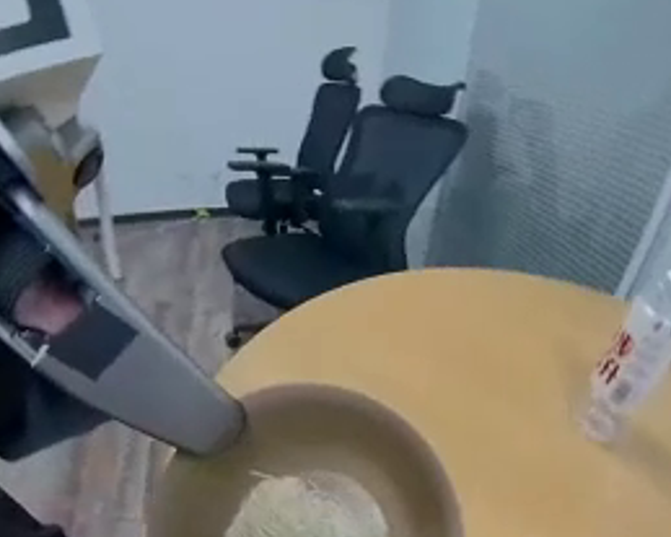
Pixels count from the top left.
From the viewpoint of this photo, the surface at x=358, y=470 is 0.15m away.
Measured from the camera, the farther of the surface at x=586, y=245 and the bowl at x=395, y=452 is the surface at x=586, y=245.
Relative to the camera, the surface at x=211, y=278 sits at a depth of 2.46m.
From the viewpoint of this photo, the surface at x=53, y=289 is 0.09m away.
